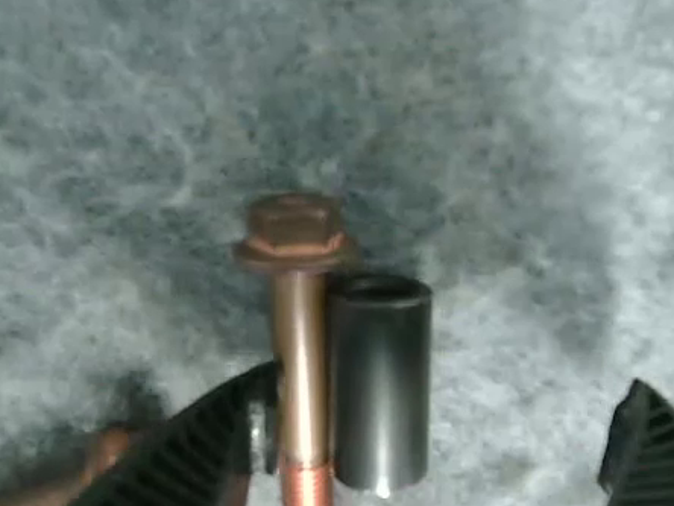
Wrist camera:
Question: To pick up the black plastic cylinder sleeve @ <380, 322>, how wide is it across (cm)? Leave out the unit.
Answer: 1.7

